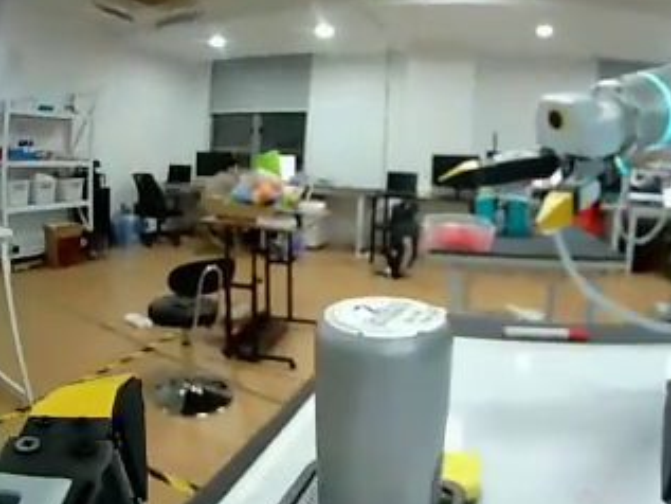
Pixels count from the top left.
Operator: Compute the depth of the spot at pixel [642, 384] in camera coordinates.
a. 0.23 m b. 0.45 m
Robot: b
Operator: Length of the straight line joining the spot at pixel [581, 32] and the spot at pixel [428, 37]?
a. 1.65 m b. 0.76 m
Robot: a
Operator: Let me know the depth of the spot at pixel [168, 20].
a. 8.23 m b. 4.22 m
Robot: b
